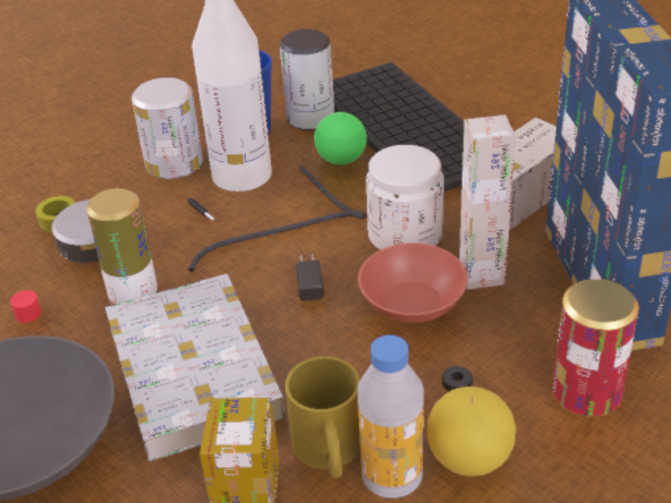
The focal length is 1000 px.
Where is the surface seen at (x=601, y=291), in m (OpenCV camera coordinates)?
(0.240, 0.036, 0.902)

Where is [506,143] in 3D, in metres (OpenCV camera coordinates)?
(0.168, -0.106, 0.977)

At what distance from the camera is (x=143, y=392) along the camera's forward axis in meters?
0.961

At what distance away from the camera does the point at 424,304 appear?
107.4 cm

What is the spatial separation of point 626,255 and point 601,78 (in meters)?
0.166

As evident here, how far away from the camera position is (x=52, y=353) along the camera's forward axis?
3.275 ft

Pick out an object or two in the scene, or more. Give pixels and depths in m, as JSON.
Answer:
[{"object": "cylinder", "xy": [25, 306], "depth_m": 1.077}, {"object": "can", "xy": [122, 244], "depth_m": 1.028}, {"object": "box", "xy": [626, 152], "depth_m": 0.891}]

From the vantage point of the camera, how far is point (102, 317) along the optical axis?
3.575 feet

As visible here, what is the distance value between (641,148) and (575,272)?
24.8 cm

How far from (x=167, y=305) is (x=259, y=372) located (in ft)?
0.473

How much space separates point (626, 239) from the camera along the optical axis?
0.921 metres

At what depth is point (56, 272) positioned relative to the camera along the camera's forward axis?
1152mm

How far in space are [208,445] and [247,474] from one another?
0.042m

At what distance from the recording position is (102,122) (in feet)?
4.589

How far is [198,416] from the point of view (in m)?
0.935
